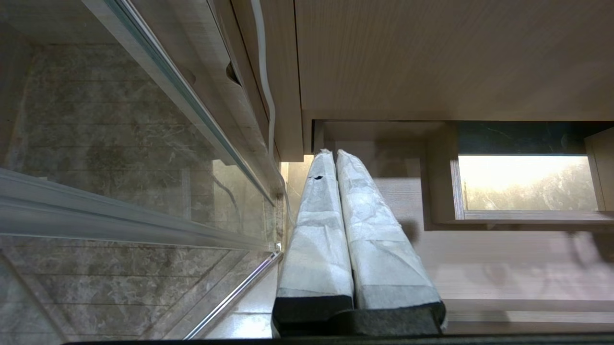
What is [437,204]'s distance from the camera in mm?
624

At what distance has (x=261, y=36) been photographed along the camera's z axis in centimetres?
30.0

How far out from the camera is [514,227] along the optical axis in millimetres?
658

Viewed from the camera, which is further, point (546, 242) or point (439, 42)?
point (546, 242)

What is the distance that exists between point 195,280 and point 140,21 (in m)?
0.77

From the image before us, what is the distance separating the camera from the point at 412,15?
280mm

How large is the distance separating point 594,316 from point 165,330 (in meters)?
0.92

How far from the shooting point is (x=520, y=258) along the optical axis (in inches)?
25.56

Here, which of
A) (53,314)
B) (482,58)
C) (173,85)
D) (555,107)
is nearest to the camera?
(173,85)

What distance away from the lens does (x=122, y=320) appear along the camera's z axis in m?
0.82

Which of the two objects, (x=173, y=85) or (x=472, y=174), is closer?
(x=173, y=85)

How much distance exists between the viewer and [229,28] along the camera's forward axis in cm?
26.2

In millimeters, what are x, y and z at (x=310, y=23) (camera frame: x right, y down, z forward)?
(10, -149, 295)

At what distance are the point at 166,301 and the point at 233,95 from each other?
69.4 cm

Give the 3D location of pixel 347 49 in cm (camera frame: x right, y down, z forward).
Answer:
(5.2, -14.0, 33.3)

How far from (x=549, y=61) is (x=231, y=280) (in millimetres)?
784

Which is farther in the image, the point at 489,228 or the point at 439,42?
the point at 489,228

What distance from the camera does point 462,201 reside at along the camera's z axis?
0.56 meters

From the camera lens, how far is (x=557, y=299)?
2.081 feet

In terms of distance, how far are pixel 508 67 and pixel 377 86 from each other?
15.2cm

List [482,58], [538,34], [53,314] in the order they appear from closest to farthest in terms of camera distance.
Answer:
[538,34], [482,58], [53,314]

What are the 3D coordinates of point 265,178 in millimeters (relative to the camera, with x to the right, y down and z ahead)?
(-73, -3, 666)

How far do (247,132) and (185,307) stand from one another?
601 mm
